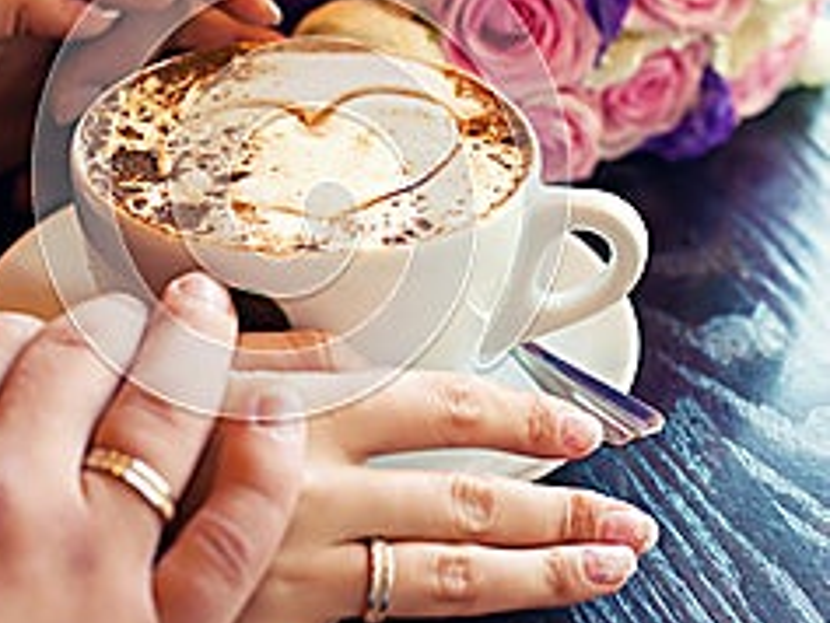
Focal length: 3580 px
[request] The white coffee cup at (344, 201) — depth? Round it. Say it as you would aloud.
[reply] eighty-two centimetres
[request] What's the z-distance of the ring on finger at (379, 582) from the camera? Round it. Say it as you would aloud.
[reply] seventy-nine centimetres
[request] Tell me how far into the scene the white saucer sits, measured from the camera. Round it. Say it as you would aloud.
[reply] eighty-five centimetres
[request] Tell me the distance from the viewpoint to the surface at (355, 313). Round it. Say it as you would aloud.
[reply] eighty-one centimetres
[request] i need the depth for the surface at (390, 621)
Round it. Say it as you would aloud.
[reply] eighty centimetres
